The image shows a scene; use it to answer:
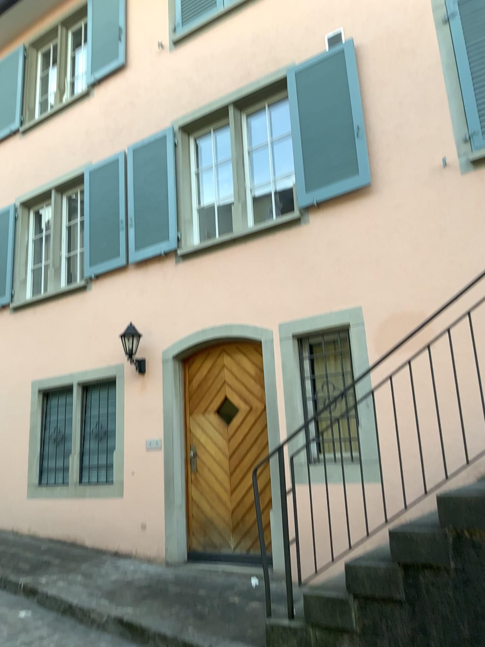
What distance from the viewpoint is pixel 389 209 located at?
452 centimetres

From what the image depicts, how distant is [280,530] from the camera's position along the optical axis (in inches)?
134

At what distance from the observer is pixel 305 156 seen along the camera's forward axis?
16.1 ft

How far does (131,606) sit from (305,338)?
8.37 feet

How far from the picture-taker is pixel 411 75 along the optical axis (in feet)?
14.9

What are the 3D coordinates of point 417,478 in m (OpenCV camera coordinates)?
(1.29, 1.16, 4.03)

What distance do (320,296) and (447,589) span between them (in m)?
2.58

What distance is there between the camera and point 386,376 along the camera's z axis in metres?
4.30

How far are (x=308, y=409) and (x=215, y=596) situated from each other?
5.45 ft

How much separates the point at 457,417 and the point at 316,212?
84.1 inches

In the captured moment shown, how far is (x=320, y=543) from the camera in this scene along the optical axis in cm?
431

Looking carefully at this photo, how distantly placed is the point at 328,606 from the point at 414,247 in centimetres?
271

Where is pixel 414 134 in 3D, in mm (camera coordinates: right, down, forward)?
(1418, -1558, 4496)

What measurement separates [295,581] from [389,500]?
1.17m

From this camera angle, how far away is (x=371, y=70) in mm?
4727

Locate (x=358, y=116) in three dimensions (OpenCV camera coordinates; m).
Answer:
(1.01, -1.81, 4.76)

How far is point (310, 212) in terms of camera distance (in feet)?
16.1

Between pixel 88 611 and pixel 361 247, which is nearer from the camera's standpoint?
pixel 88 611

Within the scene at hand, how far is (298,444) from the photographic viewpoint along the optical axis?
15.1 ft

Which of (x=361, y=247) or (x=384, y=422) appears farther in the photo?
(x=361, y=247)
